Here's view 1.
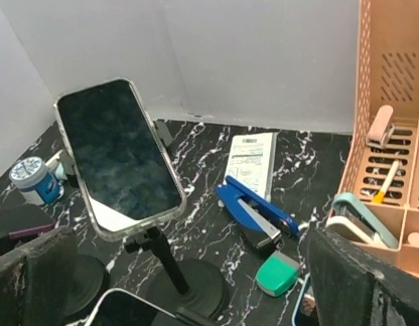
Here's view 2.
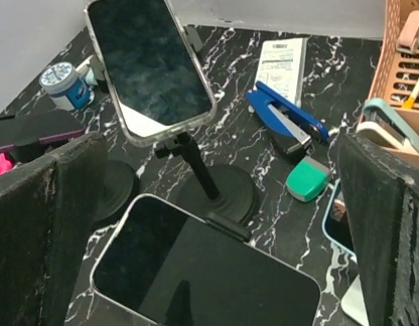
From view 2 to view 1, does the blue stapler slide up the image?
no
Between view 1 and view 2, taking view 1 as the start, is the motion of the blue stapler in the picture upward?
yes
